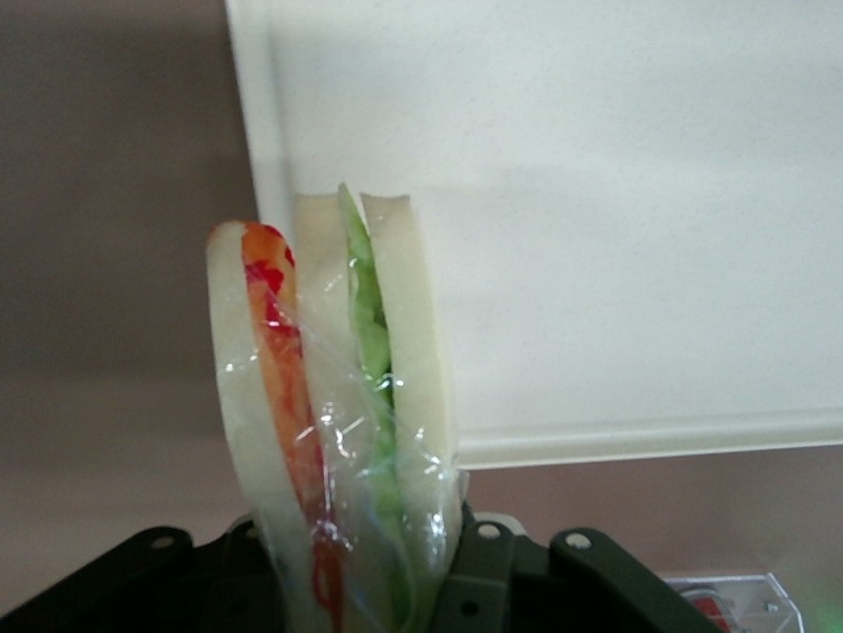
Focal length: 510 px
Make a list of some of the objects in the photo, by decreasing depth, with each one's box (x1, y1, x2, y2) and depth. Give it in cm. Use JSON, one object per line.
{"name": "clear plastic container", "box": [665, 574, 805, 633], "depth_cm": 39.3}
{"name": "white tray", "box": [228, 0, 843, 467], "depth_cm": 22.5}

